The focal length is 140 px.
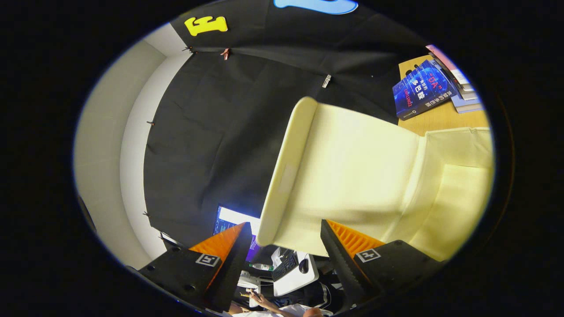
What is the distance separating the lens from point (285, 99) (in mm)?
743

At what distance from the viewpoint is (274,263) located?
2.673 feet

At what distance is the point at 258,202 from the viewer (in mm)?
794

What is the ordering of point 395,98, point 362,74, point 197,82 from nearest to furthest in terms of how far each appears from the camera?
point 395,98, point 362,74, point 197,82

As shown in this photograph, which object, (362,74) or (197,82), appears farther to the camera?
(197,82)

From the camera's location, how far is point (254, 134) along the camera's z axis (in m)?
0.761

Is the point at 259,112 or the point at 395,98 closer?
the point at 395,98

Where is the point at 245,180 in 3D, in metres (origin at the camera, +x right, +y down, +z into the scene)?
(-0.227, 0.105, 0.786)

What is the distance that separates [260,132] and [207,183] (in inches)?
18.62

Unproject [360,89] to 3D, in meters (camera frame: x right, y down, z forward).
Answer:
(0.448, -0.516, 0.673)

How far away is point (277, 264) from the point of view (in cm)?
75.6

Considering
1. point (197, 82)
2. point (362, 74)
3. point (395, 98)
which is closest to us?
point (395, 98)

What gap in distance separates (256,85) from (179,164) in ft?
2.498

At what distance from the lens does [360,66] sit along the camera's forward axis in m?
0.542

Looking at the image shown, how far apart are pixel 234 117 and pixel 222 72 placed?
1.454ft

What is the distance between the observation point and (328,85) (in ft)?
2.344

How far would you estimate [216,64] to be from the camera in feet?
2.360

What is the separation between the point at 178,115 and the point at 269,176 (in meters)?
0.807

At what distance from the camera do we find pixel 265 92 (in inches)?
28.99

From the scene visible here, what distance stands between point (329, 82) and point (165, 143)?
1190 millimetres

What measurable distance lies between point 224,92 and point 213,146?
404 millimetres

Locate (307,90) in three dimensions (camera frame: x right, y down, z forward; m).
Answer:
(0.124, -0.500, 0.736)
